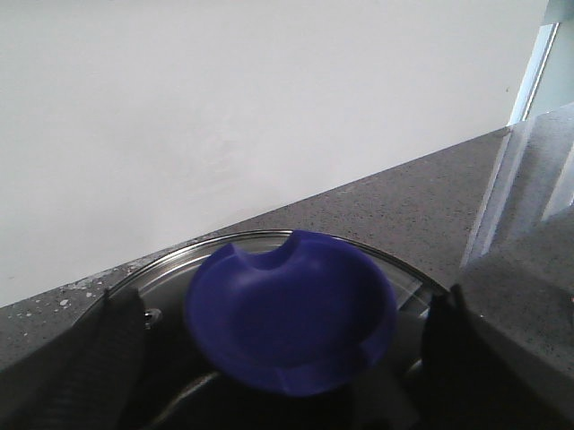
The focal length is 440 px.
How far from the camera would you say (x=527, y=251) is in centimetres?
45.0

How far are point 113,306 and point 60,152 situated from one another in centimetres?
29.2

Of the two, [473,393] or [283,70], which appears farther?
[283,70]

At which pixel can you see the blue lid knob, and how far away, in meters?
(292, 310), 0.134 meters

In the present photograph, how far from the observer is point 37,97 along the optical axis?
12.39 inches

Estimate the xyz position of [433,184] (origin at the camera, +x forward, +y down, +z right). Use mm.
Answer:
(552, -14, 183)

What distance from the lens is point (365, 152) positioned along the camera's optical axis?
1.800ft

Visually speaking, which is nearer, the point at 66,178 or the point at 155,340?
the point at 155,340

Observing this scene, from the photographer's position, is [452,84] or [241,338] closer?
[241,338]

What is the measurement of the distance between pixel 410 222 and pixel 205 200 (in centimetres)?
22.5

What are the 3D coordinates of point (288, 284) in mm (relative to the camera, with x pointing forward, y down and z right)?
(142, 29, 0)

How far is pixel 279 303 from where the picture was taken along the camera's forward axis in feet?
0.447

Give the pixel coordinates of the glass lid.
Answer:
(178, 265)

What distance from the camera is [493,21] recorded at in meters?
0.562

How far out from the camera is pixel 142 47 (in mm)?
341

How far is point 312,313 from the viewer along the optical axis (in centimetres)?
13.2

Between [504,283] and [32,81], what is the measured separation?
1.391 feet

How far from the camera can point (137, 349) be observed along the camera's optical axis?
0.321ft

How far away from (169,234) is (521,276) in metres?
0.343
